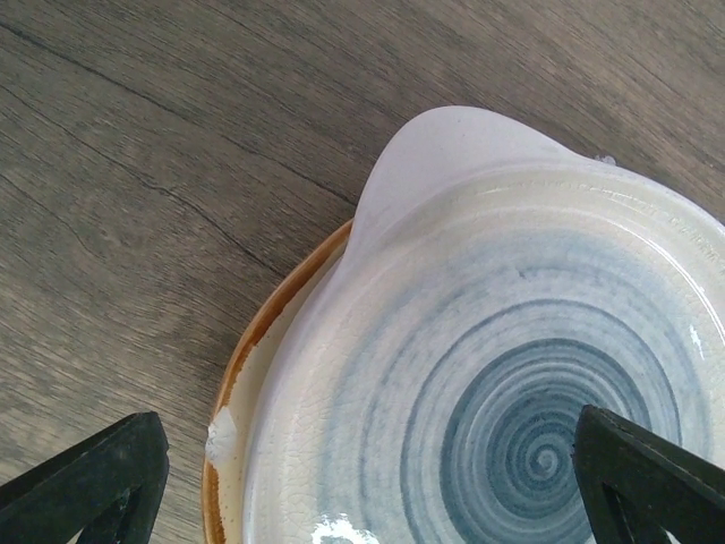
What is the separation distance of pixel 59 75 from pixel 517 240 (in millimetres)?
148

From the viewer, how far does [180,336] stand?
0.139 m

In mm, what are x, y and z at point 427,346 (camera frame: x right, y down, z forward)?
(18, 21, 133)

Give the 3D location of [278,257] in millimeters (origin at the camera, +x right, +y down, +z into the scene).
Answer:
(-29, -6, 147)

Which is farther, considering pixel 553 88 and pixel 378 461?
pixel 553 88

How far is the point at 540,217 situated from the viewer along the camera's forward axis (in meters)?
0.139

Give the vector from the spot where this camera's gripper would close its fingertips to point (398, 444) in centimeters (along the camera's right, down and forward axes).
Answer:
(0.9, 1.5, 3.6)

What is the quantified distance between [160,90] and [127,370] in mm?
88

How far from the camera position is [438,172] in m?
0.116

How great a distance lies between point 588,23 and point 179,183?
171mm

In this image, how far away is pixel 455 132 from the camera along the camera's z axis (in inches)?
4.62

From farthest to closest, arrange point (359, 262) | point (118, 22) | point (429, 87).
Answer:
point (429, 87)
point (118, 22)
point (359, 262)

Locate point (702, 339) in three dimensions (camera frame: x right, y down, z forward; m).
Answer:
(0.118, 0.022, 0.154)

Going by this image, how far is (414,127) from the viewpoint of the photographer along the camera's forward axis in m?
0.114

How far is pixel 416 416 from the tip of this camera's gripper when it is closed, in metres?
0.040

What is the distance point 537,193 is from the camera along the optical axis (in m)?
0.132

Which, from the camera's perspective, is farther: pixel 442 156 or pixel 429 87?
pixel 429 87

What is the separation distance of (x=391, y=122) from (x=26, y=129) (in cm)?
11.3

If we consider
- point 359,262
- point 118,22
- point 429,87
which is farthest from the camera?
point 429,87

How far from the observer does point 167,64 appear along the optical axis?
5.47 inches

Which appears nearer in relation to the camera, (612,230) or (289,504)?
(289,504)

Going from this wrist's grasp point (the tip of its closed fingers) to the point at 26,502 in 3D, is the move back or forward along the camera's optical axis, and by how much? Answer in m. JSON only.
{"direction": "back", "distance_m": 0.036}

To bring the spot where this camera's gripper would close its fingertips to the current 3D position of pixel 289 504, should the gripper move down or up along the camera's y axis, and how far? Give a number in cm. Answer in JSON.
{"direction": "down", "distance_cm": 2.8}

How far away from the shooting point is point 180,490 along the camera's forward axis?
0.139 metres

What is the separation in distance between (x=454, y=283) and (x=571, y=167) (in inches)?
1.85

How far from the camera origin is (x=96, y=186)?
13.4 cm

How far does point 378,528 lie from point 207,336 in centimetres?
7.8
